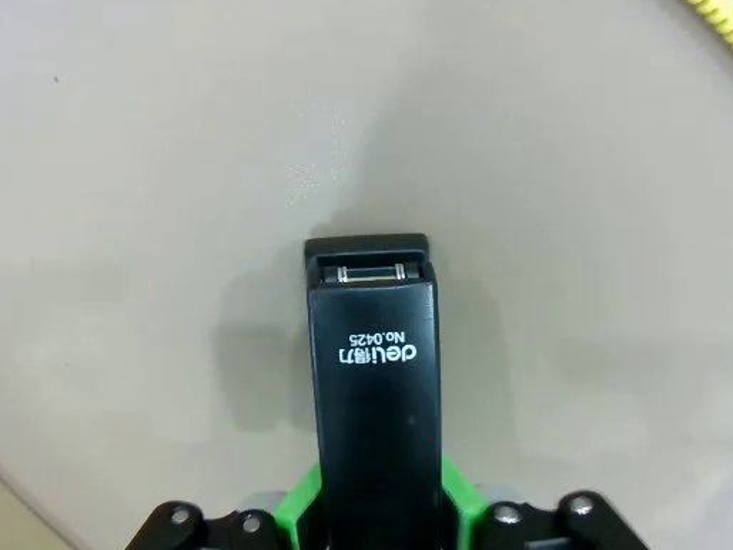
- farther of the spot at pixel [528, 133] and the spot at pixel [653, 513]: The spot at pixel [653, 513]
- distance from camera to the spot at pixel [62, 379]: 16 cm
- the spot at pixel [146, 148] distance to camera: 13 cm
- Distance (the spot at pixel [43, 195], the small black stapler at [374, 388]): 11 cm
